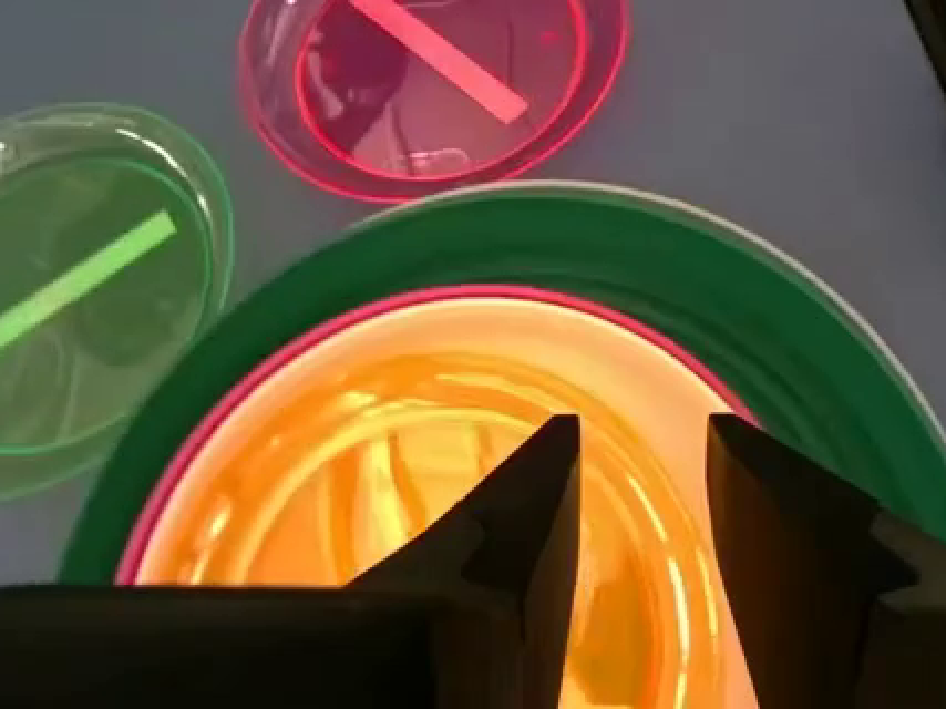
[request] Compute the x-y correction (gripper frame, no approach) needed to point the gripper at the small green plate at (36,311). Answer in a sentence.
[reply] You'd move 219 mm to the left and 36 mm down.
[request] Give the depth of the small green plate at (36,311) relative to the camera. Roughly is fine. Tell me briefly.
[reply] Depth: 275 mm.
